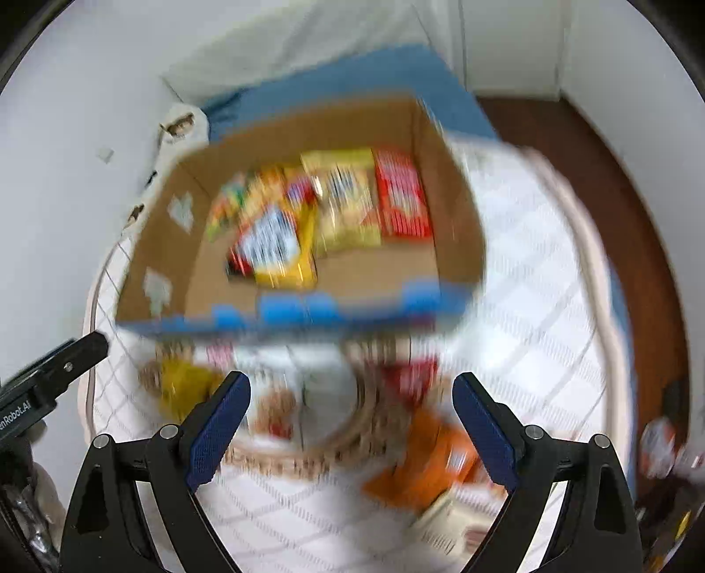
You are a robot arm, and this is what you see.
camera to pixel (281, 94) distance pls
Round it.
Roughly 102 centimetres.
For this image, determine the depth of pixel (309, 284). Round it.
28 centimetres from the camera.
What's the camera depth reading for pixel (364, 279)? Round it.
I'd estimate 28 centimetres.
